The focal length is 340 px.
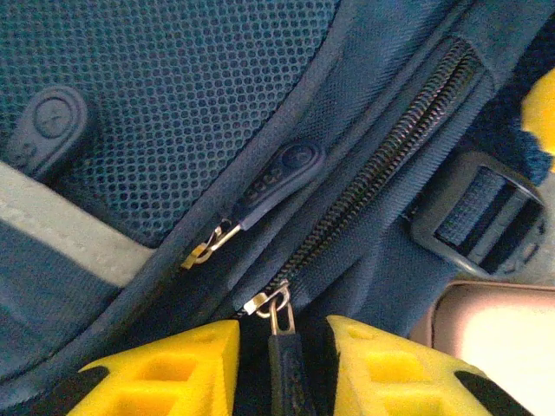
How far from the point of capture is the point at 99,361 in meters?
0.069

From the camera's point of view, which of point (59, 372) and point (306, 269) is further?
point (306, 269)

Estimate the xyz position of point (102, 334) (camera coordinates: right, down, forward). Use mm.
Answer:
(-35, 26, 69)

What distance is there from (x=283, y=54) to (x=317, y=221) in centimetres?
4.3

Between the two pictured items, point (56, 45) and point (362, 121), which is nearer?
point (56, 45)

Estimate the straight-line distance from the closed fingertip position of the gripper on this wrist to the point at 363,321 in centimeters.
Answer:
3.0

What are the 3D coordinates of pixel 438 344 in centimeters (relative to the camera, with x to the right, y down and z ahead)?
(5.7, 4.7, 11.7)

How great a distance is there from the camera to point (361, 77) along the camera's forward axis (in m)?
0.095

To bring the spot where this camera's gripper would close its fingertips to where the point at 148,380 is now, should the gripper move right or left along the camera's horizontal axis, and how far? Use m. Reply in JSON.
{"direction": "left", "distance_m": 0.025}

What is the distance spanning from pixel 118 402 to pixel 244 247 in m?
0.043

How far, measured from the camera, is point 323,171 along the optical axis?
9.2 centimetres

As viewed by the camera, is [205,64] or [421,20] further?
[421,20]

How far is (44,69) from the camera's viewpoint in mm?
71

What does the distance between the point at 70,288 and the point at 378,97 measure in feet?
0.294

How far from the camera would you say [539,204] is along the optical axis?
0.103 m

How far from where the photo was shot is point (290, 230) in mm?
93

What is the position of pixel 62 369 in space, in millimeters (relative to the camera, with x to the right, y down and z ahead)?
(-43, 33, 68)

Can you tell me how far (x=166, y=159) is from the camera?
0.236ft

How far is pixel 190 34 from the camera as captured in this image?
75mm

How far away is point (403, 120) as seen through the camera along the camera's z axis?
94 mm

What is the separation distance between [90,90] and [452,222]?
10.2 cm

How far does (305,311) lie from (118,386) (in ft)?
0.176

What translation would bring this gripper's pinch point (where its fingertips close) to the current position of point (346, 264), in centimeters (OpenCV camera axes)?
(2.0, -1.9, 0.3)
